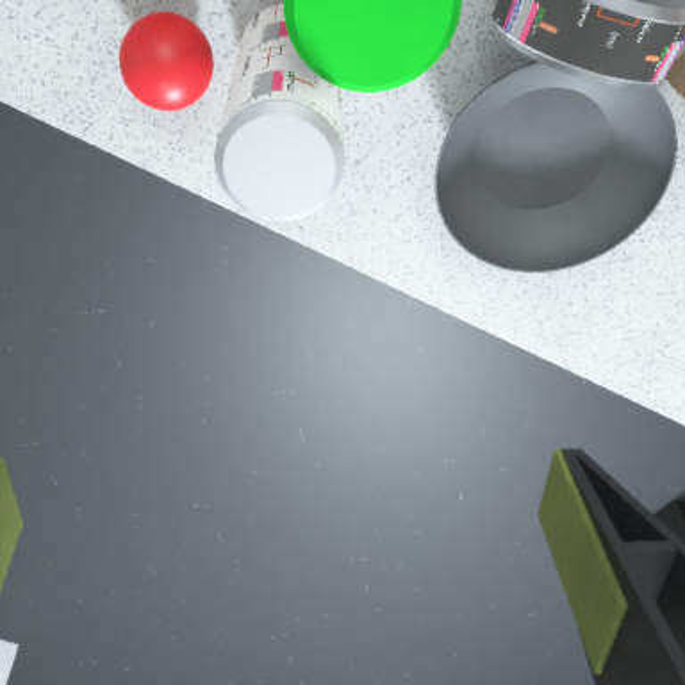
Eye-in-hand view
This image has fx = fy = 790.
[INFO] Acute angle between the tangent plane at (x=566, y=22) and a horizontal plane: 32°
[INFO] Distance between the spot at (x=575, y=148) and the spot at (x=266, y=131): 0.221m
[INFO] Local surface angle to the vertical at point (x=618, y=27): 86°
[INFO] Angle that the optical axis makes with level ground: 51°
